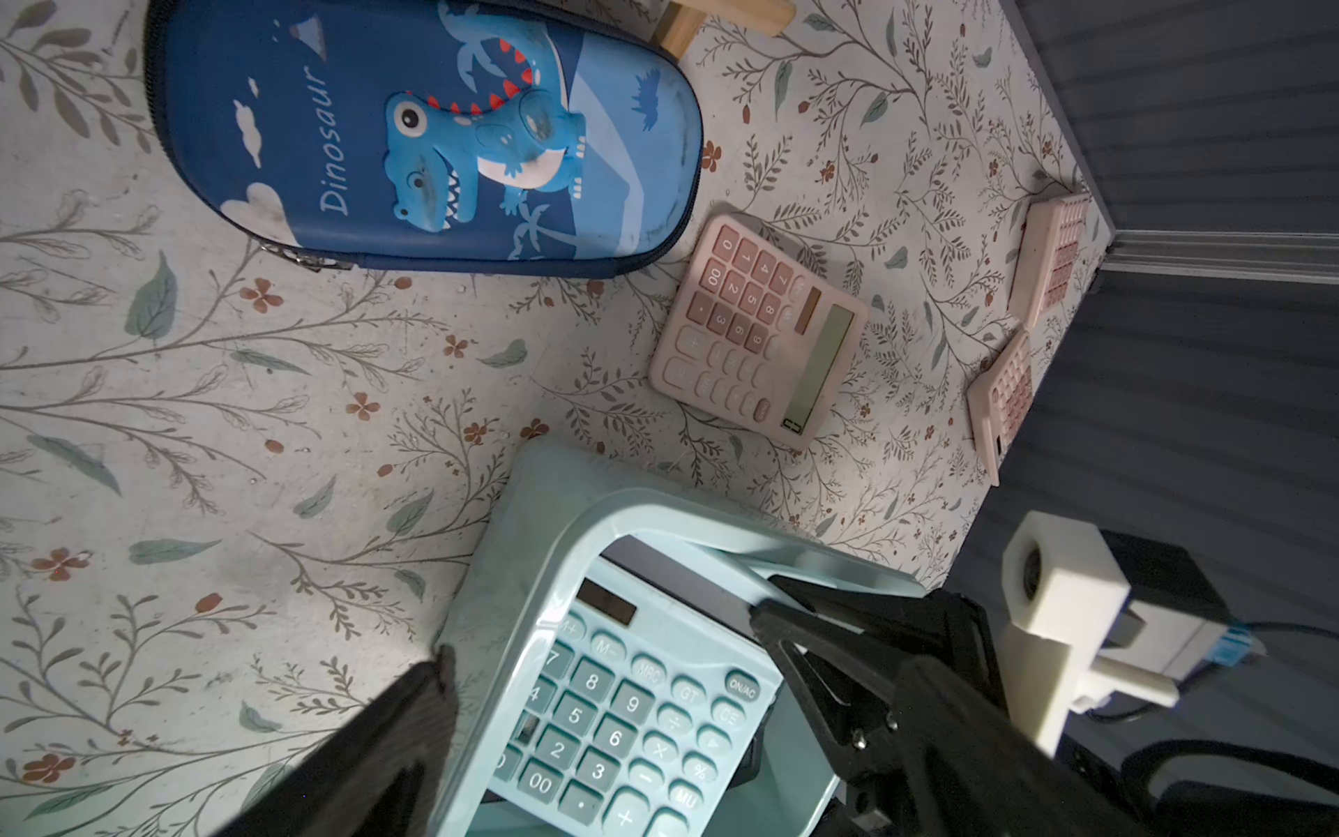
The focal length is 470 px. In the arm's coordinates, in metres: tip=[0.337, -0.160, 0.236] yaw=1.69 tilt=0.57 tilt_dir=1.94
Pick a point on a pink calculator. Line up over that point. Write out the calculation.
Pink calculator: at (754, 326)
Where the gripper would land: (468, 396)
Error right in the picture ≈ 0.189 m
Error up in the picture ≈ 0.026 m
Picture right, in the arm's axes = (cos(yaw), sin(yaw)) = (cos(1.69), sin(1.69)) = (-0.119, 0.993)
Picture up, in the arm's axes = (-sin(yaw), cos(yaw)) = (-0.993, -0.119)
Move = error right · picture right + error up · picture up = 0.189 · (-0.119, 0.993) + 0.026 · (-0.993, -0.119) = (-0.048, 0.185) m
Target = tip + move = (0.337, -0.160) + (-0.048, 0.185) = (0.289, 0.025) m
Length of the move = √((-0.048)² + 0.185²) = 0.191 m
Already lined up (within 0.02 m)? 0.191 ≥ 0.02, so no
